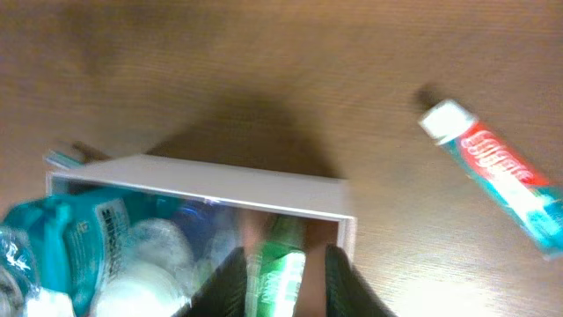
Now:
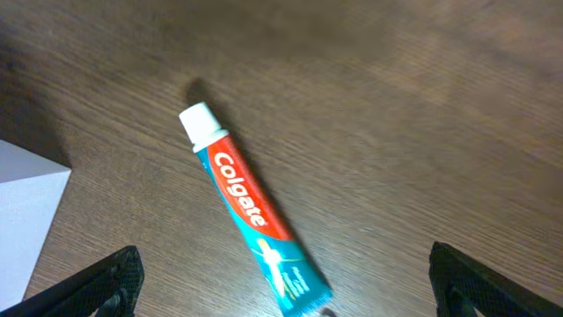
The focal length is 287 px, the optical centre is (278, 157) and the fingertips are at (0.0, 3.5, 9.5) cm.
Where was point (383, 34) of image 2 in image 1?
out of view
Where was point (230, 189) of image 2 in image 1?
[481, 161]
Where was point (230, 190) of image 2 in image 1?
[481, 162]
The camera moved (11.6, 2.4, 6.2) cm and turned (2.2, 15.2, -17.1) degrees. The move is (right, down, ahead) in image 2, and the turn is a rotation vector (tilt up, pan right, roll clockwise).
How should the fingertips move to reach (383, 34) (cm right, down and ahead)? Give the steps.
Match in image 1: out of view, so can't triangulate
Depth ≈ 17.5 cm
Right of the camera = (x − centre x) × depth ÷ focal length = (383 − 278) × 17.5 ÷ 287 = 6.4 cm
Down from the camera = (y − centre y) × depth ÷ focal length = (34 − 157) × 17.5 ÷ 287 = -7.5 cm
Offset = (right, down, depth) − fingertips = (6.4, -7.5, 17.5) − (0.0, 3.5, 9.5) = (6.4, -11.0, 8.0) cm
If I closed now, would that point be between the fingertips? no
